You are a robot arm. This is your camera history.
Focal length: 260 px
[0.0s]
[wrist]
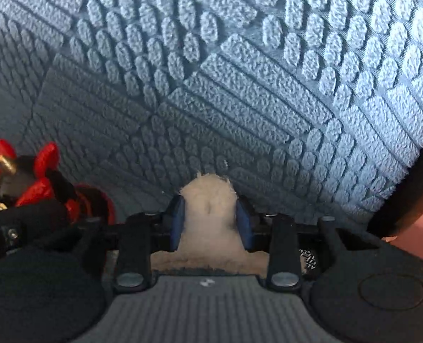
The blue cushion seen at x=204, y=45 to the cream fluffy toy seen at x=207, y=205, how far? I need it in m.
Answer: Approximately 0.073 m.
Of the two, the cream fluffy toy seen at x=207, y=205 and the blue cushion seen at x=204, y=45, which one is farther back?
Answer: It's the cream fluffy toy.
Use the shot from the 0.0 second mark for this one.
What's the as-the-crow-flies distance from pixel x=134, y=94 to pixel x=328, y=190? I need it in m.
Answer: The distance is about 0.120 m.
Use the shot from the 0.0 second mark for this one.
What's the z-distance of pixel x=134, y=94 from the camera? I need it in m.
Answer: Roughly 0.122 m.
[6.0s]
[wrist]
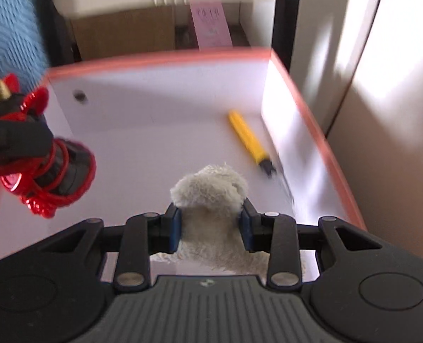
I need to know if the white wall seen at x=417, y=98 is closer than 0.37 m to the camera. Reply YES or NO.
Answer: YES
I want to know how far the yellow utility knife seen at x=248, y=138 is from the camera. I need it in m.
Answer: About 0.361 m from the camera.
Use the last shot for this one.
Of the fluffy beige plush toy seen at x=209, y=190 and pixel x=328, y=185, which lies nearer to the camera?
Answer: The fluffy beige plush toy seen at x=209, y=190 is nearer the lens.
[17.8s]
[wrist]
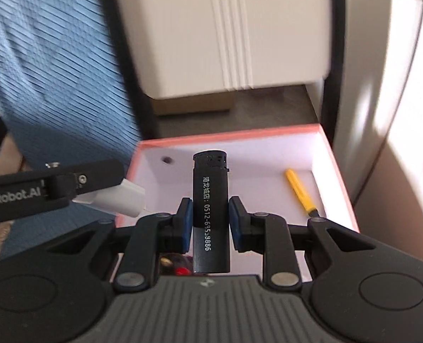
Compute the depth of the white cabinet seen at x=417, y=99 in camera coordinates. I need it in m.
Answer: Estimated at 0.306 m.
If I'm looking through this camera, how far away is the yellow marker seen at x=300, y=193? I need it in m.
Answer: It's 0.438 m away.
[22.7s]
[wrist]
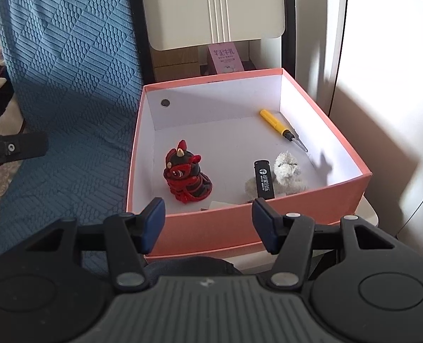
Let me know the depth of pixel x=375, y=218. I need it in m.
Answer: Approximately 0.382 m.
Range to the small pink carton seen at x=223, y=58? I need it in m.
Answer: Close to 1.371 m.
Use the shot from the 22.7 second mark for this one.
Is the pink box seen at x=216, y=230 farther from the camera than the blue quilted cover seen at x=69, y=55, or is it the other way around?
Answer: The blue quilted cover is further.
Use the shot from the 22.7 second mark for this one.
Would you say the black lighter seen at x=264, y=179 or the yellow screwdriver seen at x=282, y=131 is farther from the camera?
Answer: The yellow screwdriver is more distant.
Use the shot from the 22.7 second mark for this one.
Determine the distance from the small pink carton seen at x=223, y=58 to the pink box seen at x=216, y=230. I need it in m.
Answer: ~1.280 m
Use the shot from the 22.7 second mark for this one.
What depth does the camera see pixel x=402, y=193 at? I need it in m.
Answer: The depth is 0.407 m.
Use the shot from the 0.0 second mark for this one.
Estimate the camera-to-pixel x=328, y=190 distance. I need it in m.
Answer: It's roughly 0.143 m from the lens.
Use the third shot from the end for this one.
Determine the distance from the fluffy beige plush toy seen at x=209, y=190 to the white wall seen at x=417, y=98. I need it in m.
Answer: 0.307 m
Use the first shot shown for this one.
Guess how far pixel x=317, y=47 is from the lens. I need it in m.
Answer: The depth is 0.085 m.
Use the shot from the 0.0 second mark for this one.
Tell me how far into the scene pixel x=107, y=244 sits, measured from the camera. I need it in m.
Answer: The camera is 0.083 m from pixel x=107, y=244.
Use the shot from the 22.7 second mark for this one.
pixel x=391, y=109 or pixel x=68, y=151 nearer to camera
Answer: Should be pixel x=391, y=109.
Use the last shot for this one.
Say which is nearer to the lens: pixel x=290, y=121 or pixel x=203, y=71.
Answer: Pixel x=290, y=121, I think.
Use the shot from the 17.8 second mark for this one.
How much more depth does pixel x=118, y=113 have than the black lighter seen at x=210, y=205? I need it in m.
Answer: Around 0.298 m deeper.
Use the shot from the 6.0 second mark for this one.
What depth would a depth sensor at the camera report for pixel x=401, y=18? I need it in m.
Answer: About 0.227 m.
